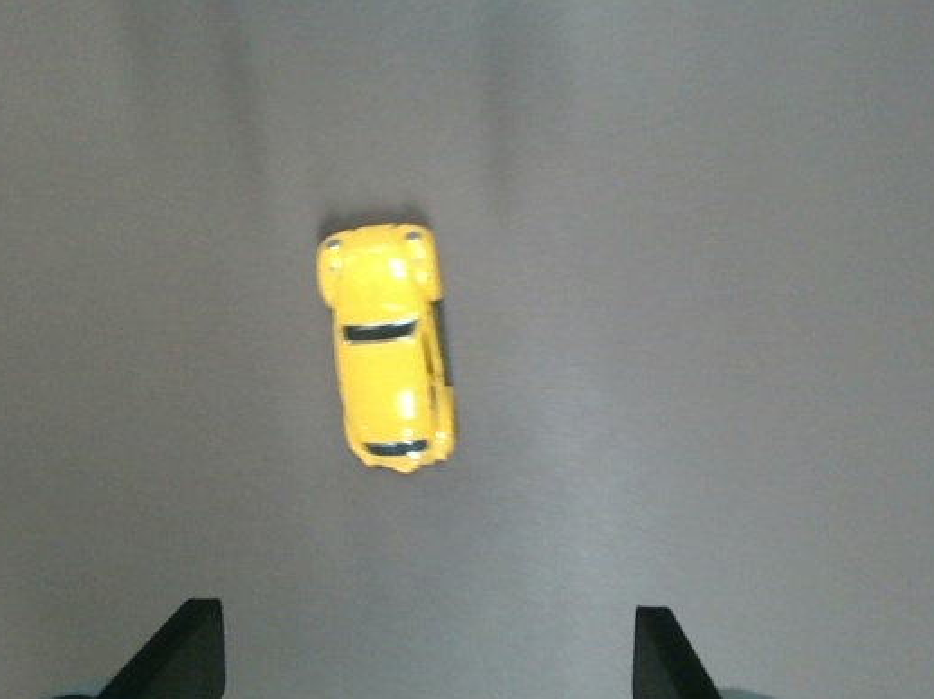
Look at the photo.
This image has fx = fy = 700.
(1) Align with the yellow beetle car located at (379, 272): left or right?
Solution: Left
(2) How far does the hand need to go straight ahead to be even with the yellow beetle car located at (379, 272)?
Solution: Approximately 11.7 centimetres
